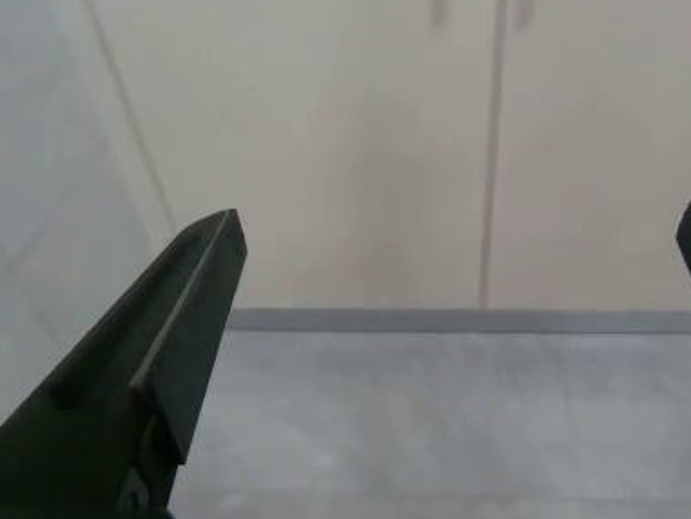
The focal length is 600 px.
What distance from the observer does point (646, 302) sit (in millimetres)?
696

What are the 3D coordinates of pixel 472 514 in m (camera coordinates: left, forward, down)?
(-0.154, 0.698, 0.308)

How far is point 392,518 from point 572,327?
1.232 ft

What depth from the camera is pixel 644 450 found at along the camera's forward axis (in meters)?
0.705

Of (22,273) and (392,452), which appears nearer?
(22,273)

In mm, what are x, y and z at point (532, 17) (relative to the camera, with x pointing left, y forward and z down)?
(-167, 503, -216)

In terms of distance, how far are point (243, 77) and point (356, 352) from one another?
0.418 meters

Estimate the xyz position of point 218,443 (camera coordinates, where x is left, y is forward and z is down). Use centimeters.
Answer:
(16.1, 79.2, 23.8)

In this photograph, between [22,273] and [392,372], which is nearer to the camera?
[22,273]

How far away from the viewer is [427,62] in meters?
0.547

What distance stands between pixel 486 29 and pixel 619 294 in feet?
1.226

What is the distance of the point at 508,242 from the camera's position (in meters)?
0.666

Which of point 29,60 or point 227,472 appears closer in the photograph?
point 29,60

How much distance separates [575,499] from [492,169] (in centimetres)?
41.8

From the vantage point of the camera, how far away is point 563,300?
71.1 centimetres

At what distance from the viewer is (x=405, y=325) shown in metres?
0.824

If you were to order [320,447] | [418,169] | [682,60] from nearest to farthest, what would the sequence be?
[682,60] < [418,169] < [320,447]

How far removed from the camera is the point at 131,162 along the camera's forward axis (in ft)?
2.241

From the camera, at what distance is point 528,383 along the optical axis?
792 millimetres

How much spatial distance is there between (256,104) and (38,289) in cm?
26.7

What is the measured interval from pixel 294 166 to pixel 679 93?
39.6 centimetres

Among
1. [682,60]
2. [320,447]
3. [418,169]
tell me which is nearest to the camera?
[682,60]

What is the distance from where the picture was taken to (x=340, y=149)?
0.623 m
